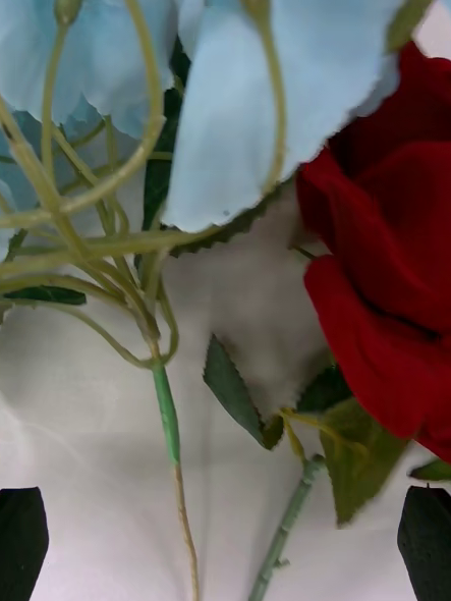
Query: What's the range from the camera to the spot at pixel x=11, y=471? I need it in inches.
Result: I'd estimate 6.1 inches.
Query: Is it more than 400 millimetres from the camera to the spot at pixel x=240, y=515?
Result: no
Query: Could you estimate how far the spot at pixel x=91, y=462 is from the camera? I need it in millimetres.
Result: It's 159 millimetres away.
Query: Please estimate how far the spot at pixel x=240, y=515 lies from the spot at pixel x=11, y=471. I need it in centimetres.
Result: That's roughly 9.9 centimetres.
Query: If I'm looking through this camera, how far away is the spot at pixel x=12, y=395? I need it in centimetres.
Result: It's roughly 14.4 centimetres from the lens.
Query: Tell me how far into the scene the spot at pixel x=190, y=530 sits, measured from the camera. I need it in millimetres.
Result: The camera is 178 millimetres from the spot at pixel x=190, y=530.
